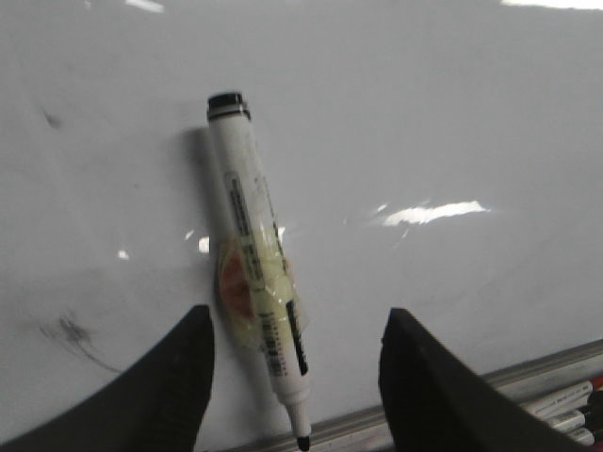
- Give me the depth of pixel x=266, y=412. In cm, please.
- About 19.9 centimetres from the camera.
- How far into the scene is pixel x=564, y=208, counting from the camera? In cm, please.
- Roughly 27.7 centimetres.
- I'd like to know which is nearer the camera: pixel x=384, y=288 or pixel x=225, y=367.
- Pixel x=225, y=367 is in front.
- Say which is nearer to the lens: pixel x=327, y=353 or pixel x=93, y=247.
- Should be pixel x=93, y=247.
- please estimate depth for pixel x=306, y=222
In cm, please.
- It's roughly 20.5 centimetres from the lens.
- distance pixel x=306, y=222 and pixel x=564, y=208
In cm, please.
- 16.9 centimetres or so.
